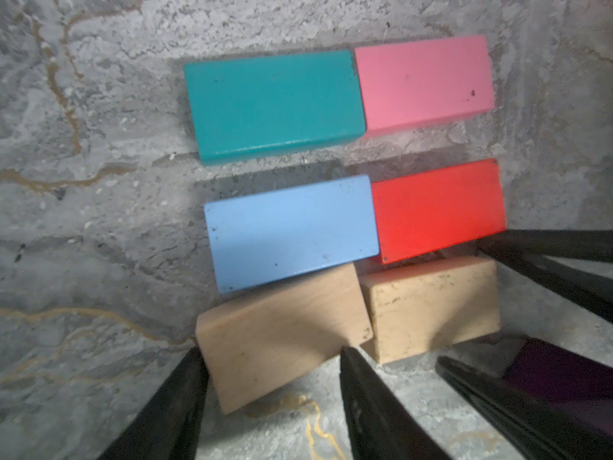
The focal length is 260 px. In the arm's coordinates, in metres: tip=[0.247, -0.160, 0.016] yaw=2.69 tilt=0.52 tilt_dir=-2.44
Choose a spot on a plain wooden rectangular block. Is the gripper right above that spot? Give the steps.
Plain wooden rectangular block: at (266, 337)
Spot straight below the gripper: (275, 363)
Offset right in the image ≈ -0.006 m
Offset up in the image ≈ 0.014 m
Image right, in the arm's axes = (cos(yaw), sin(yaw)) = (cos(2.69), sin(2.69)) = (-0.900, 0.436)
Image up, in the arm's axes = (-sin(yaw), cos(yaw)) = (-0.436, -0.900)
Move = offset right × image right + offset up × image up = -0.006 × (-0.900, 0.436) + 0.014 × (-0.436, -0.900) = (-0.001, -0.015) m
Goal = tip + move = (0.247, -0.160) + (-0.001, -0.015) = (0.246, -0.175) m
Length of the move = √((-0.001)² + (-0.015)²) = 0.015 m
Lined up (within 0.02 m)? 0.015 < 0.02, so yes
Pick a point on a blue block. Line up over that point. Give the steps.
Blue block: at (281, 234)
Spot straight below the gripper: (275, 363)
Offset right in the image ≈ 0.000 m
Offset up in the image ≈ 0.046 m
Image right, in the arm's axes = (cos(yaw), sin(yaw)) = (cos(2.69), sin(2.69)) = (-0.900, 0.436)
Image up, in the arm's axes = (-sin(yaw), cos(yaw)) = (-0.436, -0.900)
Move = offset right × image right + offset up × image up = 0.000 × (-0.900, 0.436) + 0.046 × (-0.436, -0.900) = (-0.020, -0.041) m
Goal = tip + move = (0.247, -0.160) + (-0.020, -0.041) = (0.227, -0.201) m
Length of the move = √((-0.020)² + (-0.041)²) = 0.046 m
Lined up before the move (within 0.02 m)? 0.046 ≥ 0.02, so no
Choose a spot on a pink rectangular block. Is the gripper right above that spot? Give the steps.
Pink rectangular block: at (424, 82)
Spot straight below the gripper: (275, 363)
Offset right in the image ≈ 0.056 m
Offset up in the image ≈ 0.100 m
Image right, in the arm's axes = (cos(yaw), sin(yaw)) = (cos(2.69), sin(2.69)) = (-0.900, 0.436)
Image up, in the arm's axes = (-sin(yaw), cos(yaw)) = (-0.436, -0.900)
Move = offset right × image right + offset up × image up = 0.056 × (-0.900, 0.436) + 0.100 × (-0.436, -0.900) = (-0.094, -0.066) m
Goal = tip + move = (0.247, -0.160) + (-0.094, -0.066) = (0.153, -0.226) m
Length of the move = √((-0.094)² + (-0.066)²) = 0.115 m
Lined up (within 0.02 m)? 0.115 ≥ 0.02, so no
